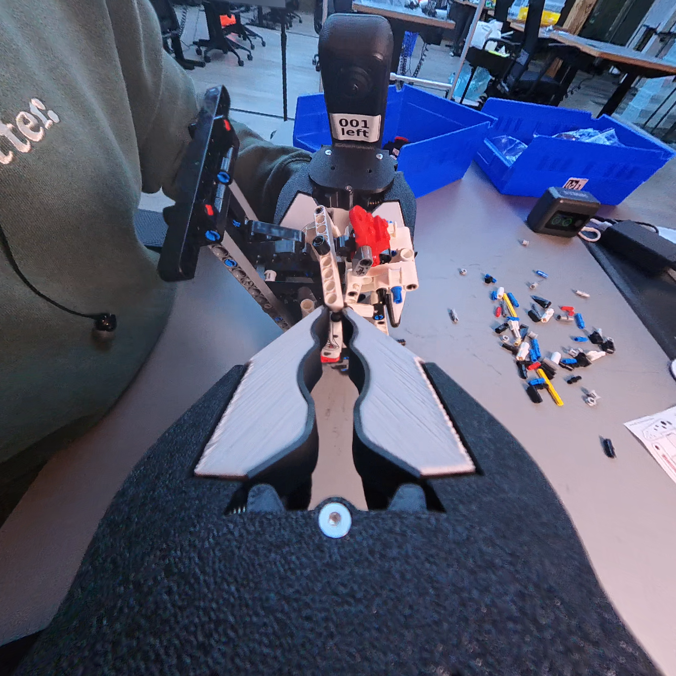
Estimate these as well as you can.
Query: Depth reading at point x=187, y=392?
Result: 0.239 m
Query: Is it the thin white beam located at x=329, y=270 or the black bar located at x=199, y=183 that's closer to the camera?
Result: the black bar
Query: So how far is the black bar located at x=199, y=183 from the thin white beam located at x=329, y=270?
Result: 0.063 m
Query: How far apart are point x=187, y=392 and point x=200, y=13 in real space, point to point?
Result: 6.207 m
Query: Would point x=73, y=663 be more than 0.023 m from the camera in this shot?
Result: yes
